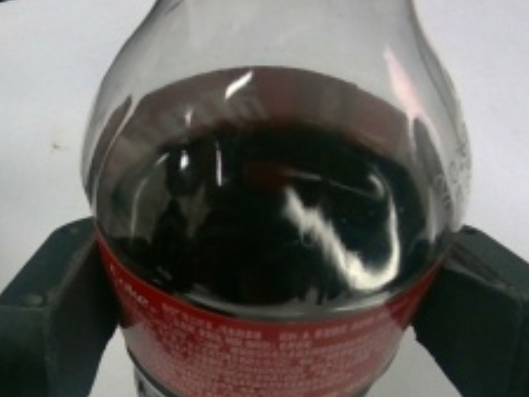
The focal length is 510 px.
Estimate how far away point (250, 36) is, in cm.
6.5
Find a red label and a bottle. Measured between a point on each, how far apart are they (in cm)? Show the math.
Red label: at (259, 369), depth ≈ 7.3 cm
Bottle: at (276, 158), depth ≈ 6.8 cm
Offset in the image plane ≈ 3.0 cm
Depth offset = 7.3 - 6.8 = 0.5 cm
Straight-line distance = √(offset in the image plane² + depth offset²) = √(3.0² + 0.5²) = 3.0 cm
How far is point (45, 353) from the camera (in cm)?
6.9
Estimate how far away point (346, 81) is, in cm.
6.9
